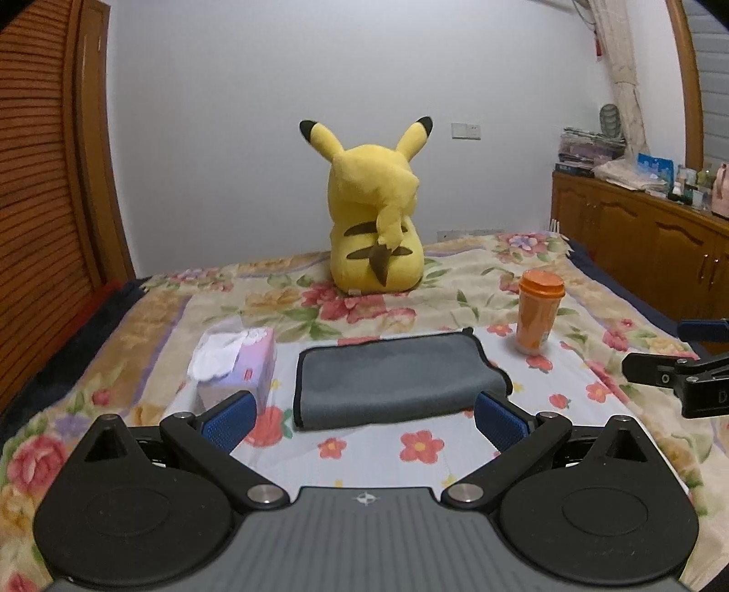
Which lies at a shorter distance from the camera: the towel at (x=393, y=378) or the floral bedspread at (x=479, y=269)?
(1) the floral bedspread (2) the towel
2
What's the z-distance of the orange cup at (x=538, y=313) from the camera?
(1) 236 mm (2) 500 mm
2
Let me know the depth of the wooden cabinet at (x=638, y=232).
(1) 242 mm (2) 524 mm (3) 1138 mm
3
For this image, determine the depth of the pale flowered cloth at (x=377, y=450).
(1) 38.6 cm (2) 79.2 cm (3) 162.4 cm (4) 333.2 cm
1
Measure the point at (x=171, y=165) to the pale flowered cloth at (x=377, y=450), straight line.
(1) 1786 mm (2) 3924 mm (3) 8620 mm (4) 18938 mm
1
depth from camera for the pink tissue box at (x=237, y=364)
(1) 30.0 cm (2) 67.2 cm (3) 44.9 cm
3
